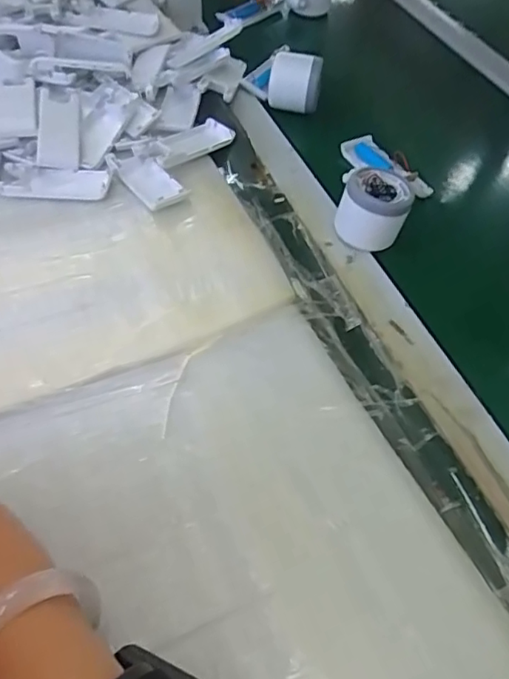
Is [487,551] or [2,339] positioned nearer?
[487,551]

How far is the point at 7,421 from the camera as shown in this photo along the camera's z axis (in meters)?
0.384

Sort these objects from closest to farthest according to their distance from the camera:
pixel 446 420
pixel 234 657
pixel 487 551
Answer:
pixel 234 657 < pixel 487 551 < pixel 446 420

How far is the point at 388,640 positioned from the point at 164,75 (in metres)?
0.572

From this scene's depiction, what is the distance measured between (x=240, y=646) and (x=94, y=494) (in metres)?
0.128

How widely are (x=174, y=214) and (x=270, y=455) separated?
0.795ft

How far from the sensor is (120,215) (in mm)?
505

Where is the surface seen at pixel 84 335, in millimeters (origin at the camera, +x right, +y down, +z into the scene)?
(-129, -3, 423)

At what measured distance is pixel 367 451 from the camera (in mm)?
384

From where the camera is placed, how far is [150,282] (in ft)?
1.495

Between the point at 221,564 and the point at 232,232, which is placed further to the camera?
the point at 232,232

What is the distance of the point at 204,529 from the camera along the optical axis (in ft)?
1.150

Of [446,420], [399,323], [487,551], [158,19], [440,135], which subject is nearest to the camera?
[487,551]

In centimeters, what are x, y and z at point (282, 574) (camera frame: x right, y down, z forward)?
(1.7, 14.0, 33.6)

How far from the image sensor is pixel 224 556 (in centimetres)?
34.1

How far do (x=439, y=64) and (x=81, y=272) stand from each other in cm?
99.3

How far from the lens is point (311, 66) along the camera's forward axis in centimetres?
60.8

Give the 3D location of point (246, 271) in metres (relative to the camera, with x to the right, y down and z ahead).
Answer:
(-0.007, -0.057, 0.470)

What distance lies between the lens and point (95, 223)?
0.496m

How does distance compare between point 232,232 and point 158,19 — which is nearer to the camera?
point 232,232

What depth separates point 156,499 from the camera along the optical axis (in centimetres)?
36.0

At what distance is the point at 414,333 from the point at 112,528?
27.1 centimetres

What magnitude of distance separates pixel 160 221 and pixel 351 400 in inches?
9.17
